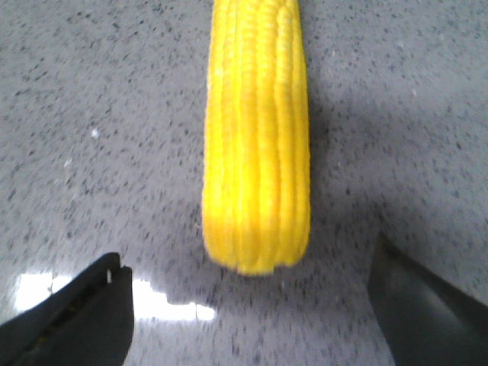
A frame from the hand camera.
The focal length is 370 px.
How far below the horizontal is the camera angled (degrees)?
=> 83
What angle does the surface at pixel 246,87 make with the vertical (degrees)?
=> 77
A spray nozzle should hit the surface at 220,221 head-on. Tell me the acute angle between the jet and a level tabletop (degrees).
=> 49
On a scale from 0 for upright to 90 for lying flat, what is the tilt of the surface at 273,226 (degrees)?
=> 78
